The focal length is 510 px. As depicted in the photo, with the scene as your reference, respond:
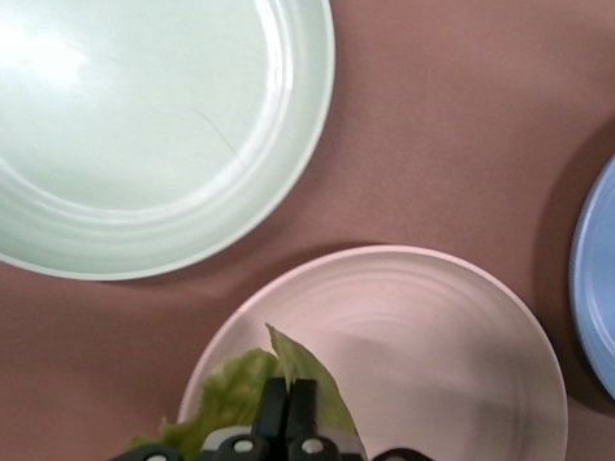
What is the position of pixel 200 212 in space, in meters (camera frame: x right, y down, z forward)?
(-0.050, -0.008, 0.237)

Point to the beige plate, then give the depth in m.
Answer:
(449,357), 0.264 m

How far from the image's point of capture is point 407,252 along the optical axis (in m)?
0.233

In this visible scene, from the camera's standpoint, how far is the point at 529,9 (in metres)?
0.259

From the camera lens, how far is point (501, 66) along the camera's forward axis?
26.0 centimetres

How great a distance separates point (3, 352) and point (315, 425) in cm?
17.9

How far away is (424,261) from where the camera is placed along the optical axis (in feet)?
0.789

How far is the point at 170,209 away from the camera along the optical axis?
0.238m

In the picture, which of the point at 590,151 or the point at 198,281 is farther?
the point at 590,151

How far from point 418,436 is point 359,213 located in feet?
0.407

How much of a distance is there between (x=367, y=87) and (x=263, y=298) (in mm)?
116

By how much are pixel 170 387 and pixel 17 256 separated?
9.4cm

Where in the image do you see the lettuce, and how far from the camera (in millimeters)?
(243,387), 160 millimeters

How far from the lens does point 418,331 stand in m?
0.260

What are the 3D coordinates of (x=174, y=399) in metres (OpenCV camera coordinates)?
(-0.066, 0.084, 0.252)

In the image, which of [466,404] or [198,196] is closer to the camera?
[198,196]

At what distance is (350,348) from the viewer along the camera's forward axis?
256mm

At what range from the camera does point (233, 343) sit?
9.21 inches
